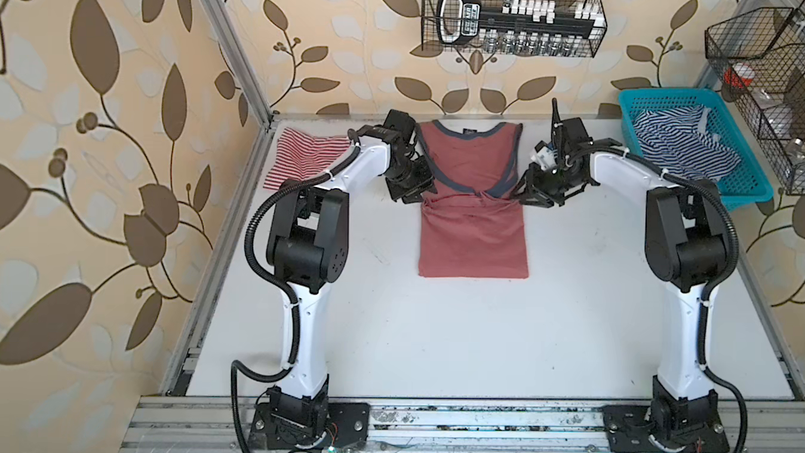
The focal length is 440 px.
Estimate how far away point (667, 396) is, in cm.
66.4
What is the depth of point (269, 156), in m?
1.153
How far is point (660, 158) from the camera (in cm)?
109.4
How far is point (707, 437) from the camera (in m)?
0.742
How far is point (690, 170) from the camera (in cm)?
108.5
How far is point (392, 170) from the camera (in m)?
0.840
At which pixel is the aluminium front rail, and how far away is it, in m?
(202, 428), 0.770 m
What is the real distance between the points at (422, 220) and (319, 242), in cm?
44.9
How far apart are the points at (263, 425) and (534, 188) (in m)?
0.651
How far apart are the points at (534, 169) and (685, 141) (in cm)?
46.7
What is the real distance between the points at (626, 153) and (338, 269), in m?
0.478
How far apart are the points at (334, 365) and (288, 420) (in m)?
0.216
